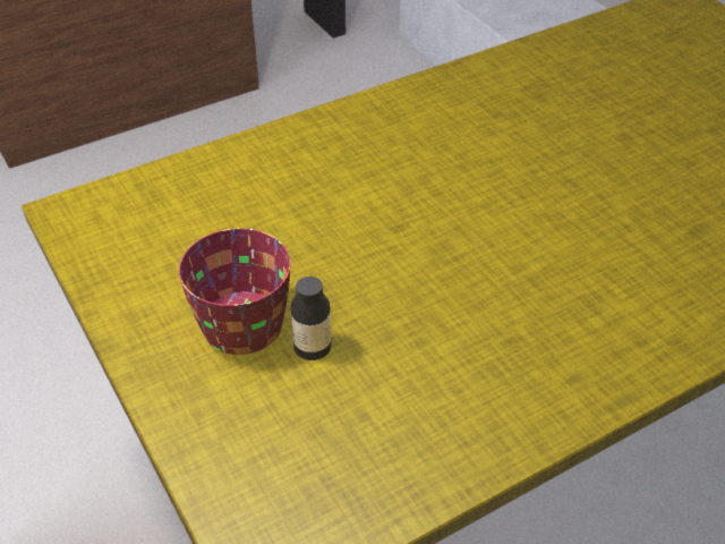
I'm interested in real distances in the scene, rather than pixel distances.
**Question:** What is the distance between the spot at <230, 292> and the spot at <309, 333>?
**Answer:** 15.0 centimetres

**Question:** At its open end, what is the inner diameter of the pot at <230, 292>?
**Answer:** 12.4 centimetres

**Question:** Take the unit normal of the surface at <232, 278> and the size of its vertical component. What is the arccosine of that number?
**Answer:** 79°

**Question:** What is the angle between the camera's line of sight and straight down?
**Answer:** 46°

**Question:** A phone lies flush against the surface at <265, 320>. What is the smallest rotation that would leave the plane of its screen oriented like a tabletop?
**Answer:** 81°

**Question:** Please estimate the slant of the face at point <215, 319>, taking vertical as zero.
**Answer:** 7°

